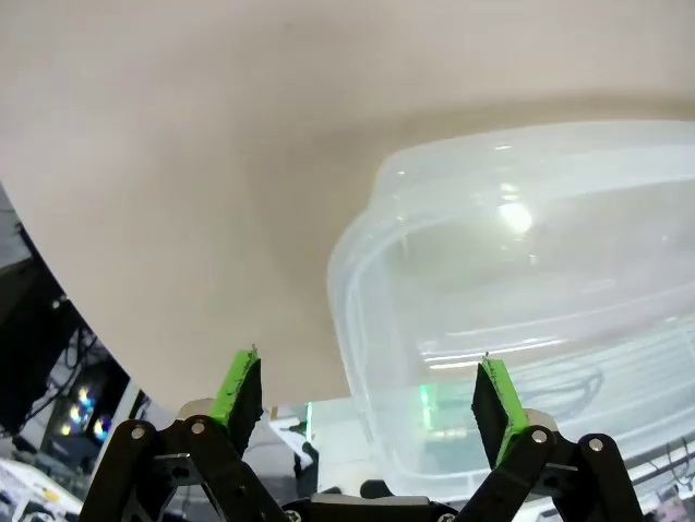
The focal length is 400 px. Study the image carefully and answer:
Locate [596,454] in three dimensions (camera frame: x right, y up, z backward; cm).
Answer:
(6.5, -5.0, -8.0)

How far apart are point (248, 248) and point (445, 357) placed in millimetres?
162

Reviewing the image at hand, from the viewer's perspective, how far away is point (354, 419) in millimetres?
408

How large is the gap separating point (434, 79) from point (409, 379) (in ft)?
0.68

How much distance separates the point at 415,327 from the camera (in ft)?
0.87

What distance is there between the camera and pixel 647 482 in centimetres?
57.7

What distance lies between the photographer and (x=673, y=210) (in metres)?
0.21

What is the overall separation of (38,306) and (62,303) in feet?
0.40

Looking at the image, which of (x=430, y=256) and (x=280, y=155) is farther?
(x=430, y=256)

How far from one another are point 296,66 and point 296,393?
24.6 cm

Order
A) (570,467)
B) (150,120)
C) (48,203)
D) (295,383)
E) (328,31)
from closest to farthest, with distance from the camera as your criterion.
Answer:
(570,467) → (328,31) → (150,120) → (48,203) → (295,383)

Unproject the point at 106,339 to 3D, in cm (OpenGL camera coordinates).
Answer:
(-20.3, -6.5, -28.6)

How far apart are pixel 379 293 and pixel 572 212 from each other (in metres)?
0.13

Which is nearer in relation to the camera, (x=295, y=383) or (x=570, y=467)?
(x=570, y=467)

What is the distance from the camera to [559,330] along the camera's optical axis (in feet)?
0.88

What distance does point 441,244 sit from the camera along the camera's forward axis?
0.749 feet

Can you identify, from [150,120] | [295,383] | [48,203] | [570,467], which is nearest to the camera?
[570,467]

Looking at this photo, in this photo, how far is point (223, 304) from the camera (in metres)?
0.26

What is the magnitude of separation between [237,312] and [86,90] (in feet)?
0.57

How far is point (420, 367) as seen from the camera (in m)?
0.29

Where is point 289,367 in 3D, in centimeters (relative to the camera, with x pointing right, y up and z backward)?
(-4.4, -8.1, -29.3)

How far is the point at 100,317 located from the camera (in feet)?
0.89

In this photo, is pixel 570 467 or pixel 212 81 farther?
pixel 212 81
